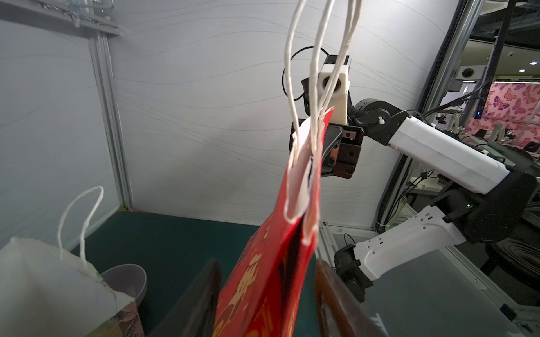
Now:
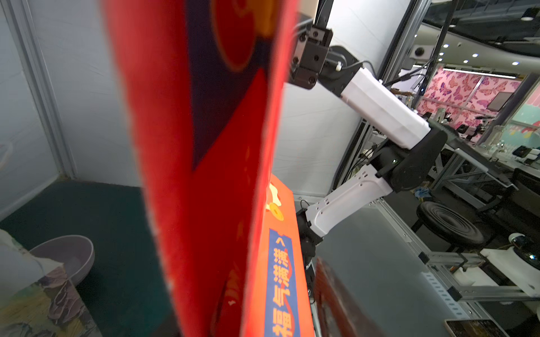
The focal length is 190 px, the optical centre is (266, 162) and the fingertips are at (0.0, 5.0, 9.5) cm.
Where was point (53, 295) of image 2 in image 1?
[125, 328]
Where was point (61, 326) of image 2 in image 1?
out of view
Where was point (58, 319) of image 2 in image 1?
out of view
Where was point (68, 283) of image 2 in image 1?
[136, 318]
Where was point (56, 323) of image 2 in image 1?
out of view
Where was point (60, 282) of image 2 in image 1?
[131, 316]
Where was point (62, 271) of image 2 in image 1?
[134, 306]
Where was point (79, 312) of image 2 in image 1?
out of view
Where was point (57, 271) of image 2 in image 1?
[130, 306]
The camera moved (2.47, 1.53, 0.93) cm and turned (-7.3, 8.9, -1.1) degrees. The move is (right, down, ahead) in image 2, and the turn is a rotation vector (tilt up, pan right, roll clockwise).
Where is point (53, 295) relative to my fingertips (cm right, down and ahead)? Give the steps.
Same point in image 1: (125, 328)
Lens distortion: small
Without the rotation = (125, 328) rotated by (7.3, -8.9, 1.1) degrees = (88, 305)
Shift in x = 88 - 53 = 35 px
Pixels from centre = 88 - 266 = -178 px
Depth = (focal length * move right - pixels from centre * move ahead) / shift = (190 * 2.47 - (-178) * 0.93) / 35 = (469.3 - (-165.54)) / 35 = 634.84 / 35 = 18.1 cm
Right of the camera ~ -20.4 cm
Down from the camera ~ 12.0 cm
Offset = (right, down, depth) - fingertips = (-20.4, 12.0, 18.1) - (0.0, 5.0, 9.5) = (-20.4, 7.0, 8.6) cm
Between the fingers? no
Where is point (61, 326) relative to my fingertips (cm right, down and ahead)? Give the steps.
Same point in image 1: out of view, so can't triangulate
Depth ~ 20.2 cm
Right of the camera ~ -22.0 cm
Down from the camera ~ 16.5 cm
Offset = (right, down, depth) - fingertips = (-22.0, 16.5, 20.2) - (0.0, 5.0, 9.5) = (-22.0, 11.5, 10.7) cm
Between the fingers? no
